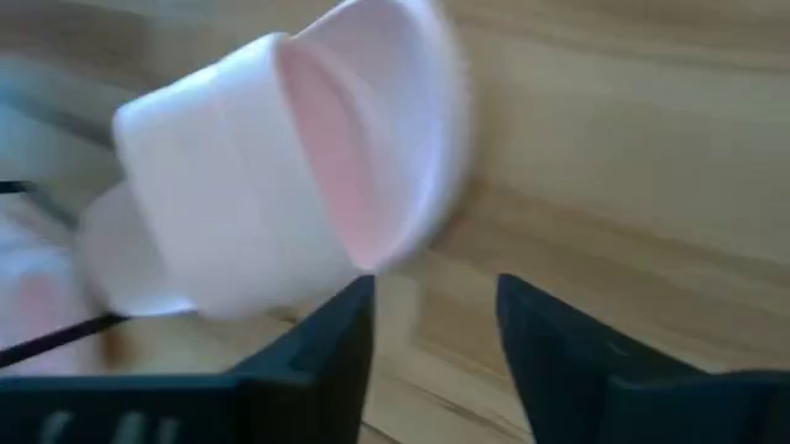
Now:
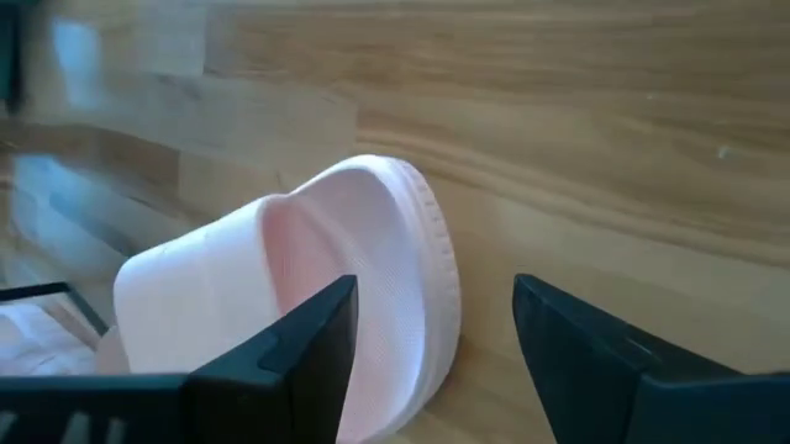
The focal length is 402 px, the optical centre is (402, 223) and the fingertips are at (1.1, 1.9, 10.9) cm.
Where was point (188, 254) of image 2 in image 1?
[197, 94]
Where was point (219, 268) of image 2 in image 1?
[236, 110]
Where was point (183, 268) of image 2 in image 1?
[192, 107]
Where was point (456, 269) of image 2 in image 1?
[477, 109]
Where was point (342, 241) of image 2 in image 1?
[356, 92]
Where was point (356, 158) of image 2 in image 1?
out of view
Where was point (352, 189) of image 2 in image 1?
[370, 23]
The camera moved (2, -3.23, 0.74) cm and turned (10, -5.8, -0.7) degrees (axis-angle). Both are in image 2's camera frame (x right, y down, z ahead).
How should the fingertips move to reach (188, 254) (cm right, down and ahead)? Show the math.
Match in image 1: (197, 94)
Lens distortion: small
With the camera's turn undone = (197, 94) rotated by (-10, 5.8, 0.7) degrees = (254, 170)
Disparity in y = 170 − 254 = -84 px
Pixels from centre = 170 − 223 = -53 px
Depth = (focal length × move down − pixels from centre × move ahead) / disparity = (402 × (-3.23) − (-53) × 0.74) / (-84) = (-1298.46 − (-39.22)) / (-84) = -1259.24 / (-84) = 15.0 cm
Right of the camera = (x − centre x) × depth / focal length = (188 − 402) × 15.0 / 402 = -8.0 cm
Down from the camera = (y − centre y) × depth / focal length = (254 − 223) × 15.0 / 402 = 1.2 cm
From the fingertips = (right, down, depth) − fingertips = (-8.0, 1.2, 15.0) − (1.1, 1.9, 10.9) = (-9.1, -0.7, 4.1) cm
Would closing now pinch that exact spot? no
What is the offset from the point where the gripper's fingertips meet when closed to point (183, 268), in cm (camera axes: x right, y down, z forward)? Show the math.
Match in image 1: (192, 107)
Lens distortion: small
With the camera's turn undone = (192, 107) rotated by (-10, 5.8, 0.7) degrees = (248, 181)
Disparity in y = 181 − 268 = -87 px
Pixels from centre = 181 − 223 = -42 px
Depth = (focal length × move down − pixels from centre × move ahead) / disparity = (402 × (-3.23) − (-42) × 0.74) / (-87) = (-1298.46 − (-31.08)) / (-87) = -1267.38 / (-87) = 14.6 cm
Right of the camera ≈ -8.1 cm
Down from the camera ≈ 1.6 cm
From the fingertips = (right, down, depth) − fingertips = (-8.1, 1.6, 14.6) − (1.1, 1.9, 10.9) = (-9.2, -0.3, 3.7) cm
Would closing now pinch that exact spot? no
